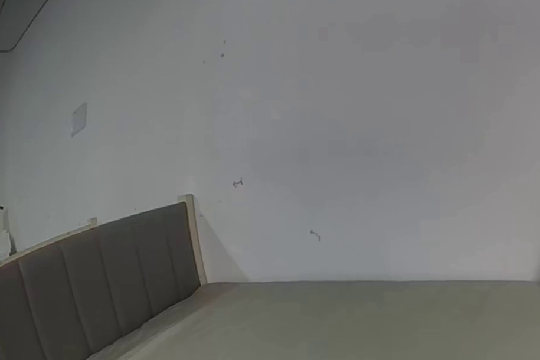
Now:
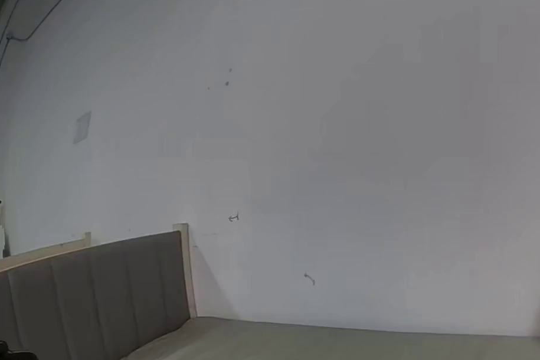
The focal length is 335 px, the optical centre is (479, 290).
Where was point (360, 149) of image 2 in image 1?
[358, 105]
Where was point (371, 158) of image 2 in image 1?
[369, 113]
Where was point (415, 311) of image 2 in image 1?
[420, 260]
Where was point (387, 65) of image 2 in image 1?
[380, 22]
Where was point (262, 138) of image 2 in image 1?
[260, 103]
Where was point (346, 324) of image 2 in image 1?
[353, 278]
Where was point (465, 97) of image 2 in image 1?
[460, 48]
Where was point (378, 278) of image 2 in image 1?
[382, 230]
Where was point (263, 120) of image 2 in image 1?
[260, 86]
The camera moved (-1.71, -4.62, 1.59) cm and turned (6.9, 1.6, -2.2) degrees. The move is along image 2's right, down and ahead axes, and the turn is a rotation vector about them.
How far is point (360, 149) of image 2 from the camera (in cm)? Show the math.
In image 1: (358, 105)
Lens distortion: too large to triangulate
Depth ≈ 101.6 cm
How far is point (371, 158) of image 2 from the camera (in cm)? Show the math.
In image 1: (369, 113)
Lens distortion: too large to triangulate
Depth ≈ 102.5 cm
